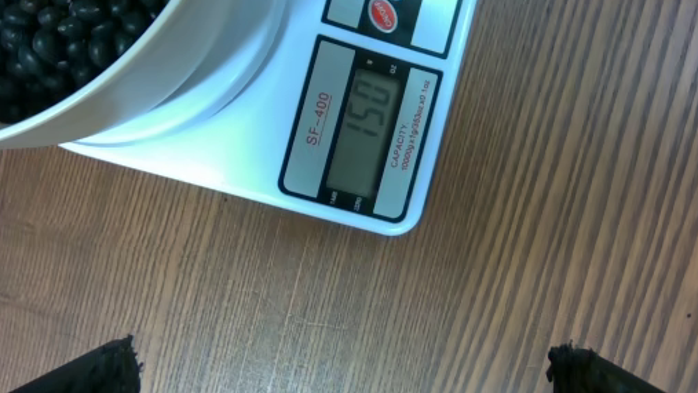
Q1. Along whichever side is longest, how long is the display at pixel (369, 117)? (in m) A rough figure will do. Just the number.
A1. 0.05

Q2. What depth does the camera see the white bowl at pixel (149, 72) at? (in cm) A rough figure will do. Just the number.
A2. 12

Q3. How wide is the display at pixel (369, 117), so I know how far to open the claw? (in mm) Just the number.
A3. 20

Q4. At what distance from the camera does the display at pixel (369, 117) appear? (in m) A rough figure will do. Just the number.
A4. 0.19

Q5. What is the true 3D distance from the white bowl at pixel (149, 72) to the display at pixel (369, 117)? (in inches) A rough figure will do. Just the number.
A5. 4

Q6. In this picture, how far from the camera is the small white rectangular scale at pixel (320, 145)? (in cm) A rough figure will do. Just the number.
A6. 19

